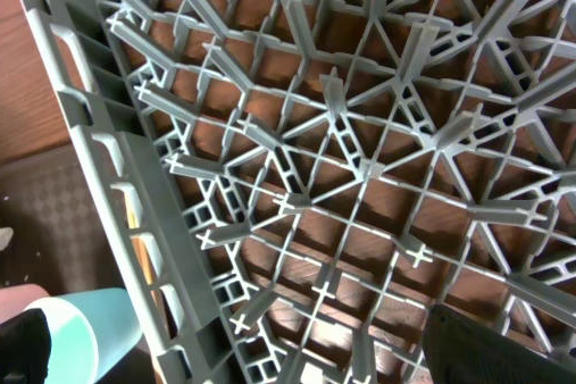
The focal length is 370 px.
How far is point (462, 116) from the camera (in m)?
0.19
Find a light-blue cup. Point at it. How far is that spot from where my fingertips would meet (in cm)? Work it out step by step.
Where the fingertips would meet: at (235, 338), depth ≈ 9.5 cm
Light-blue cup: at (92, 319), depth ≈ 26.5 cm
Forward = object depth - fingertip depth = 26.5 - 9.5 = 17.0 cm
Right of the fingertips ≈ -10.3 cm
Down from the fingertips ≈ 5.0 cm
Total distance = √(forward² + right² + down²) = √(17.0² + (-10.3)² + 5.0²) = 20.5 cm
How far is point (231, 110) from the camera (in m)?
0.31
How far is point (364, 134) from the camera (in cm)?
27.1
